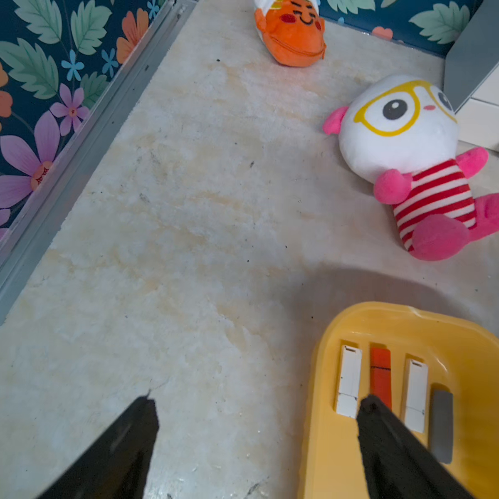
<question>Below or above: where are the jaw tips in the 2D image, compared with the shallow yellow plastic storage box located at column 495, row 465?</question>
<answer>Above</answer>
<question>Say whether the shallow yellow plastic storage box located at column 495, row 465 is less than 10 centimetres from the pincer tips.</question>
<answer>No</answer>
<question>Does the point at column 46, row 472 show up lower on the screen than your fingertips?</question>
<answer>Yes</answer>
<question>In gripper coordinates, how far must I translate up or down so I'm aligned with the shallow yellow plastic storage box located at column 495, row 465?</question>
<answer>14.9 centimetres down</answer>
